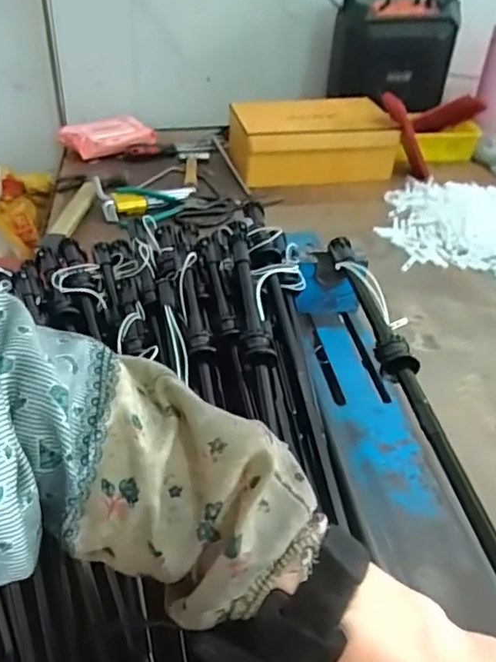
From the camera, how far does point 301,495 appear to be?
252 mm

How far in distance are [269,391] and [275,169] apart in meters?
0.69

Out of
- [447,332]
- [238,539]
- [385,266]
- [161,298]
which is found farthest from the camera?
[385,266]

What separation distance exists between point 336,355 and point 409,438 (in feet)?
0.37

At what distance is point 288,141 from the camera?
1.03m

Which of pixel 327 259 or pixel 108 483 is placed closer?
pixel 108 483

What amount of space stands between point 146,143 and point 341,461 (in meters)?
0.90

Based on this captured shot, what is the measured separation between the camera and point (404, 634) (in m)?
0.23

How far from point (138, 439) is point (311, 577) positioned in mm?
88

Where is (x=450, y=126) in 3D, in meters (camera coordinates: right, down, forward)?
(0.384, -0.392, 1.134)

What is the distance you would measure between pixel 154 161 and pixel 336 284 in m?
0.67

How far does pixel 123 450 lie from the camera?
0.23 metres

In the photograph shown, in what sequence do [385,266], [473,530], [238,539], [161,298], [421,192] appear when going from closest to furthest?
[238,539]
[473,530]
[161,298]
[385,266]
[421,192]

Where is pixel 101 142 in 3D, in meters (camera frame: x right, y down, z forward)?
(-0.295, -0.377, 1.119)

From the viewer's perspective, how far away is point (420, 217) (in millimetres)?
925

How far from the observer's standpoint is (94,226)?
37.38 inches

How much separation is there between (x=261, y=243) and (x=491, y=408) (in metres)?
0.29

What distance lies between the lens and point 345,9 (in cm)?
117.9

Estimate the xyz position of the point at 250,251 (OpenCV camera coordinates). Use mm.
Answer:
(1, -75, 536)

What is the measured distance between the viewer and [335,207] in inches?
39.85

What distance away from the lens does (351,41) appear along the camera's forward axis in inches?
50.13

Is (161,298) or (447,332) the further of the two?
(447,332)

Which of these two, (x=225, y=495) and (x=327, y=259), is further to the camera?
(x=327, y=259)
